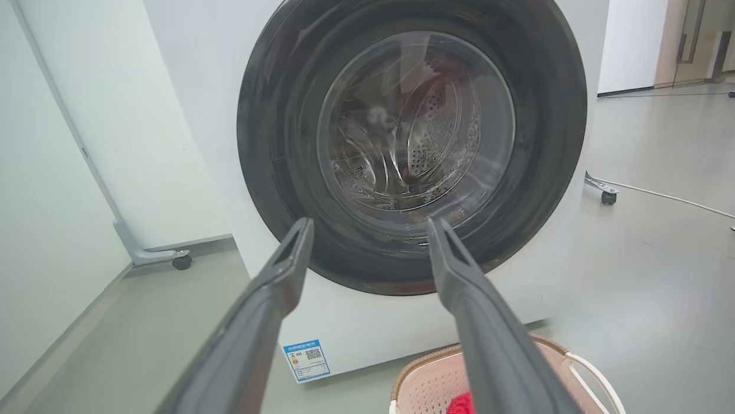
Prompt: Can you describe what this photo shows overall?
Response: Two grey gripper fingers reach toward a white front-loading washing machine with a large, dark round door. A pink basket with something red inside sits on the floor in front of it. White panels with black casters stand to the sides.

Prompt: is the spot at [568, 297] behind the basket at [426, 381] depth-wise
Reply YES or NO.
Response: YES

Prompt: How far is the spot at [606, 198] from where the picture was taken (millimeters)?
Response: 1122 millimetres from the camera.

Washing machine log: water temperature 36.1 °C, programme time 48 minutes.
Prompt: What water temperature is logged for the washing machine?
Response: The logged water temperature is 36.1 °C.

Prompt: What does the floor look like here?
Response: It is a smooth, plain grey floor.

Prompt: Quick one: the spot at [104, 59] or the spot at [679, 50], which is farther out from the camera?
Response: The spot at [679, 50] is deeper.

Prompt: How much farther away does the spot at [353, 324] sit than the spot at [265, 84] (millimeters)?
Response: The spot at [353, 324] sits 201 millimetres further back.

